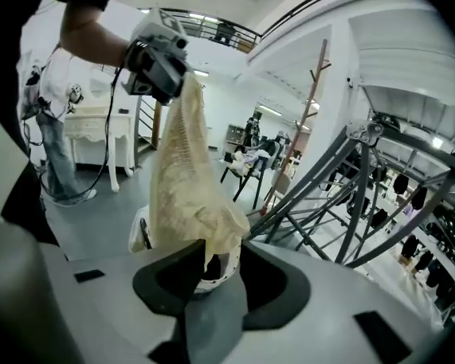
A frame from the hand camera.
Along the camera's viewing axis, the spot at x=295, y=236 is 1.13 m out.
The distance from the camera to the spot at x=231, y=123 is 4.19 m.
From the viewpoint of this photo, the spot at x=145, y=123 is 2.54 m away.
